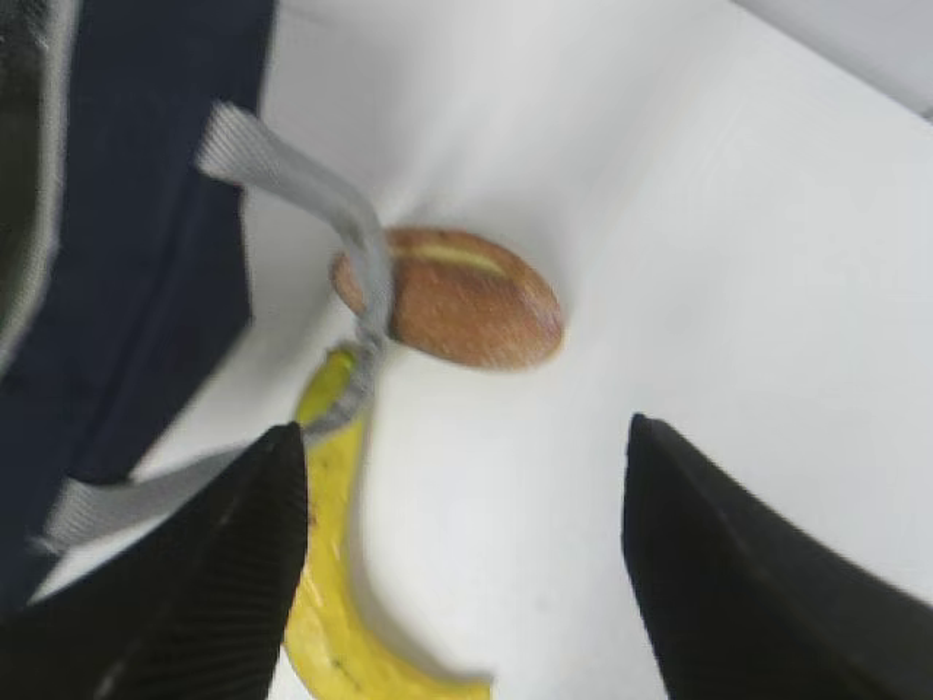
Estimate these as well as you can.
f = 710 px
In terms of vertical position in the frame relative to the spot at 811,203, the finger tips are further down.
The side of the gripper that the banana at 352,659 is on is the left.
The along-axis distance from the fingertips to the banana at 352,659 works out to 5.7 inches.
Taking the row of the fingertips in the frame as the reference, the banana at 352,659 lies below it.
